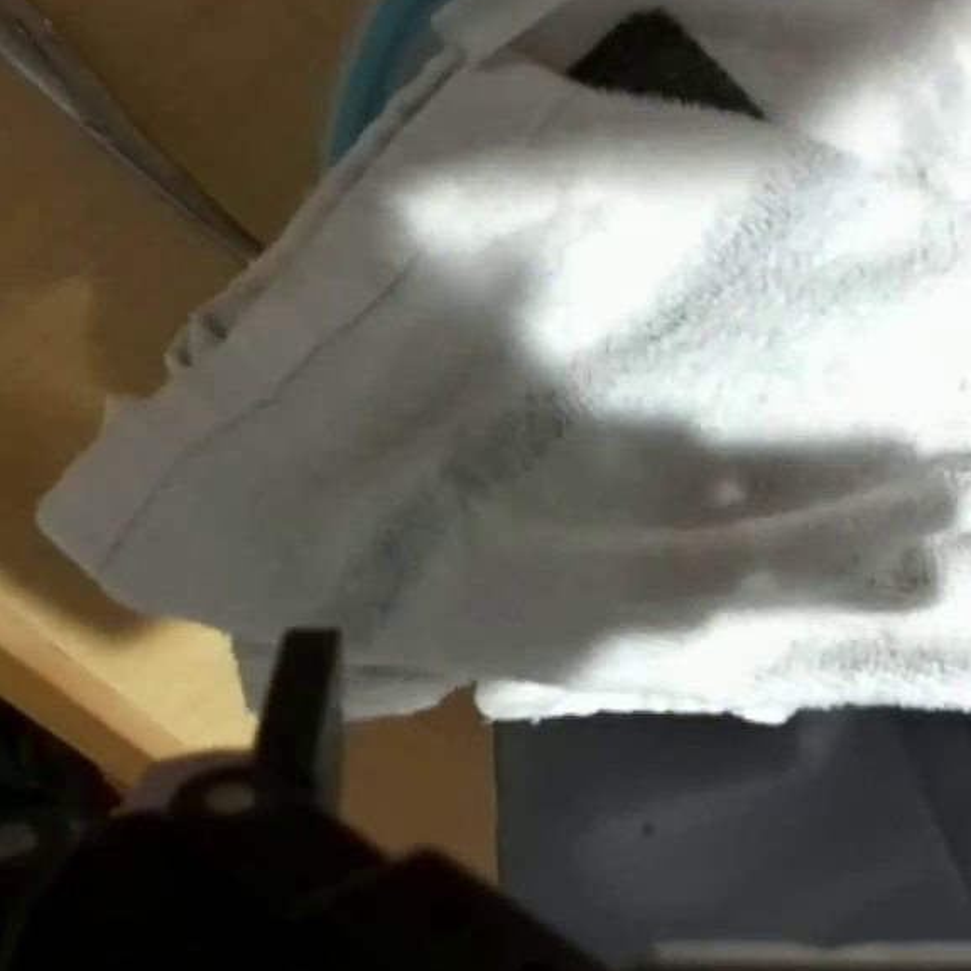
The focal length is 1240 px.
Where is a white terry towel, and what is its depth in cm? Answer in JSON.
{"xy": [622, 424], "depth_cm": 23.7}
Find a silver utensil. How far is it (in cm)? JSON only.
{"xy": [21, 36], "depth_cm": 29.9}
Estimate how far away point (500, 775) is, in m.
0.300
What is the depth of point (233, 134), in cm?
32.2
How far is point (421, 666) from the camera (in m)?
0.246
